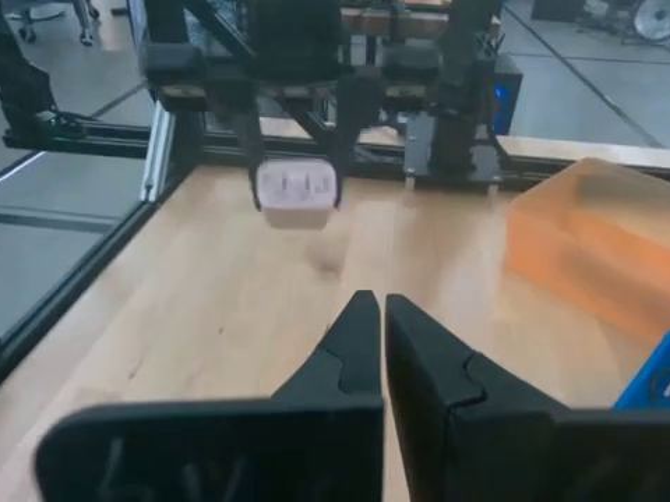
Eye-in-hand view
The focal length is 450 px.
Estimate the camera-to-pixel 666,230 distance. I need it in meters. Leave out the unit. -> 0.488
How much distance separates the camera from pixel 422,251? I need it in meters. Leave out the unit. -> 0.485
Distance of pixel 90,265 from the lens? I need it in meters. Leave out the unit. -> 0.449
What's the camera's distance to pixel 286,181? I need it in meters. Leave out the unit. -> 0.250
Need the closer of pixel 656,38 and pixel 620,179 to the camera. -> pixel 620,179
